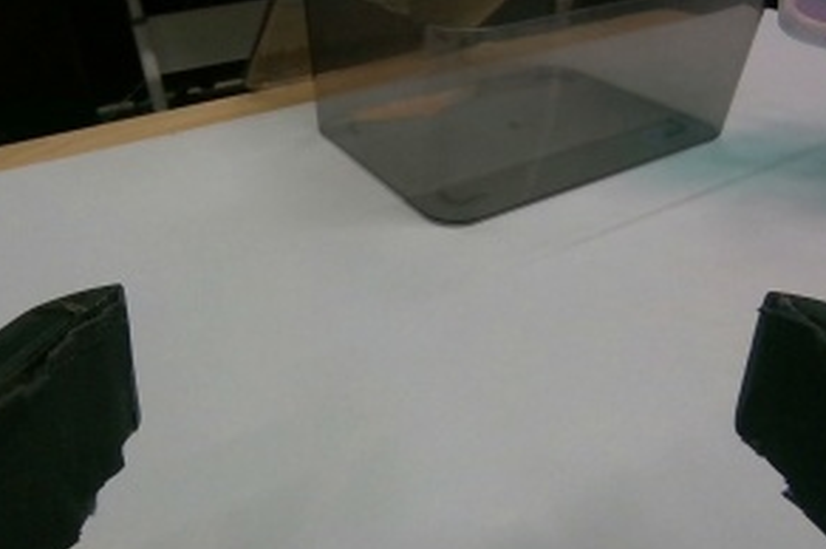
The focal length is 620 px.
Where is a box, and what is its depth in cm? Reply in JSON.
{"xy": [530, 69], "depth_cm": 28.4}
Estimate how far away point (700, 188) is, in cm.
34.6
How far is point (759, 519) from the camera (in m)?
0.186
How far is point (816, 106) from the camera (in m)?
0.430
